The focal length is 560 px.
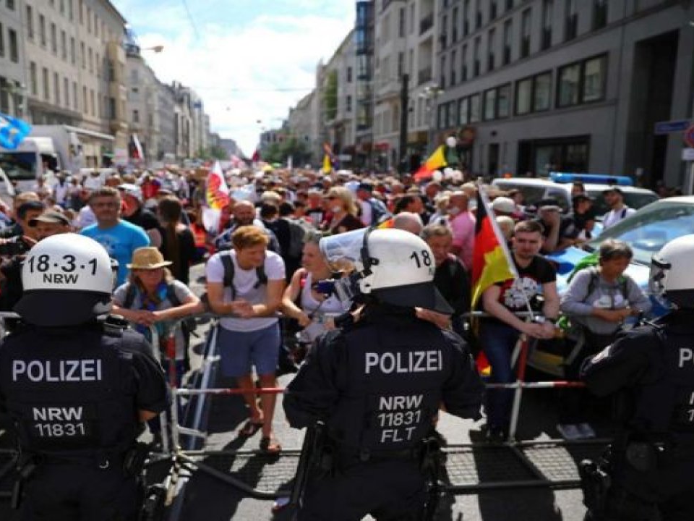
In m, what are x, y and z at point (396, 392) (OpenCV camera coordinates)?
(0.21, 0.57, 2.45)

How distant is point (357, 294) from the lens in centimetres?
270

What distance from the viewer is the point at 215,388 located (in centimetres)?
608

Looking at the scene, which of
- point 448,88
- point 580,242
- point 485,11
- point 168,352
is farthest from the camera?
point 448,88

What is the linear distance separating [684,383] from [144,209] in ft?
20.2

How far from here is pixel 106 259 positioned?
2.47m

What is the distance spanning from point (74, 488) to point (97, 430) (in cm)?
26

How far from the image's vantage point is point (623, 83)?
21.9m

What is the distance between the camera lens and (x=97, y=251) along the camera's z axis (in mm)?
2421

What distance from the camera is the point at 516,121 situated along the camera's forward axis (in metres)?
30.9

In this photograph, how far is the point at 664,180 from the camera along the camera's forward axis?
20.3 metres

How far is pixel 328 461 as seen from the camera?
2.50 m

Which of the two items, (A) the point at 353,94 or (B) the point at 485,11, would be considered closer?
(B) the point at 485,11

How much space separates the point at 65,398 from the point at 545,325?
11.6ft

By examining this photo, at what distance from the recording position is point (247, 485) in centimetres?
405

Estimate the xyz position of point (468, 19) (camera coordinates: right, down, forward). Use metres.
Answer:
(7.85, -15.70, 36.85)

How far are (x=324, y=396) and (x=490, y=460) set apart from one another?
8.76 ft

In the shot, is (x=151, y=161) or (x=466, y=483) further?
(x=151, y=161)

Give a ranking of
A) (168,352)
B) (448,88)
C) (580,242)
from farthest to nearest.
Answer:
(448,88) > (580,242) > (168,352)

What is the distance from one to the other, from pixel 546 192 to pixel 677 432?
31.3ft

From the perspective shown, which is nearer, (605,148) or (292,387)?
(292,387)

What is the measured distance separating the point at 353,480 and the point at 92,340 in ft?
4.23

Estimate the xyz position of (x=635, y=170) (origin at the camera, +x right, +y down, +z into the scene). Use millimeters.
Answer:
(11068, -3457, 22048)
